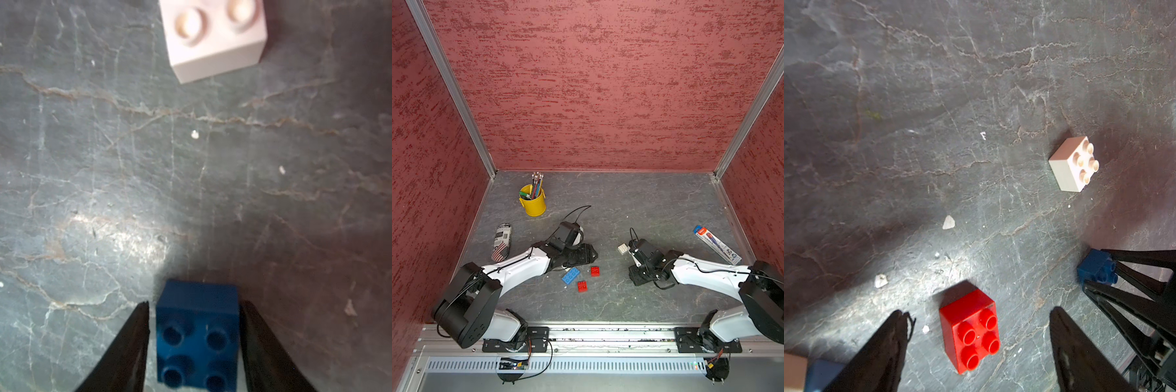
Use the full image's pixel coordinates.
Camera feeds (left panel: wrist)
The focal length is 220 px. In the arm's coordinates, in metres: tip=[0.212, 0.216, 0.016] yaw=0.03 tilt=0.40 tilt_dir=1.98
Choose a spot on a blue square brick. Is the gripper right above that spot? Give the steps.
Blue square brick: pixel (197, 336)
Spot straight below the gripper: (192, 317)
Offset right in the image ≈ 0.004 m
Offset up in the image ≈ 0.001 m
Image right, in the arm's axes = (cos(yaw), sin(yaw)) = (cos(0.03), sin(0.03)) = (1.000, 0.030)
Image up, in the arm's axes = (-sin(yaw), cos(yaw)) = (-0.030, 1.000)
Move = offset right * image right + offset up * image up = 0.004 * (1.000, 0.030) + 0.001 * (-0.030, 1.000) = (0.004, 0.001) m
New position = tip + move = (0.212, 0.216) + (0.004, 0.001) = (0.216, 0.217) m
Distance to move = sqrt(0.004^2 + 0.001^2) = 0.004 m
Lined up (within 0.02 m)? 0.004 < 0.02, so yes
